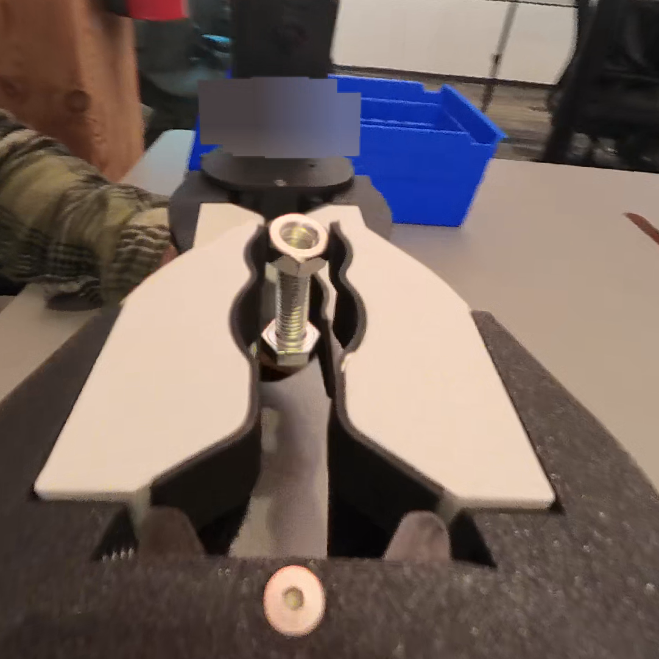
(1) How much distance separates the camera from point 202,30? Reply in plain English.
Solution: Relative to the camera, point 202,30 sits at a depth of 248.4cm.
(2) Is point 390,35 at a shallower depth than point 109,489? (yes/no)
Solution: No.
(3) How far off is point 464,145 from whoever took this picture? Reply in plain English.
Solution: Point 464,145 appears at a camera distance of 44.1cm.
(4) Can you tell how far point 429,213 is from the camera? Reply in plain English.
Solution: Point 429,213 has a depth from the camera of 49.7cm.
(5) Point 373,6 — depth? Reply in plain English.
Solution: Point 373,6 appears at a camera distance of 429.3cm.
